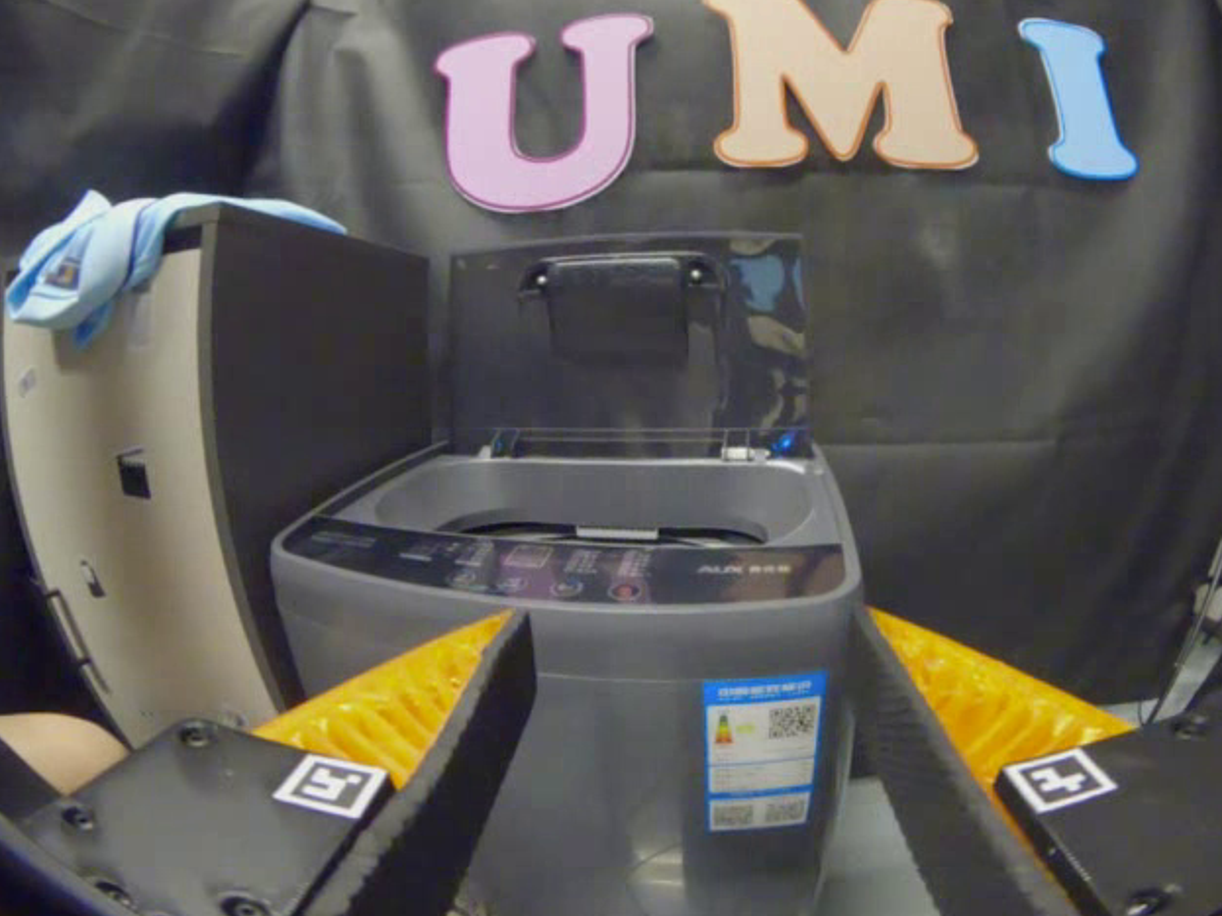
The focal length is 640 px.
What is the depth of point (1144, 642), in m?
0.784
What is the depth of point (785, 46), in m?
0.672
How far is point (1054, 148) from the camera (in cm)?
70.0
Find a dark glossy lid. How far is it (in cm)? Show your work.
Position in the image: (622, 352)
Endpoints: (450, 344), (805, 344)
Apparent size = 805 - 450 = 355 px
Physical size ≈ 34.1 cm
Depth = focal length × physical size / apparent size = 640 × 34.1 / 355 = 61.5 cm
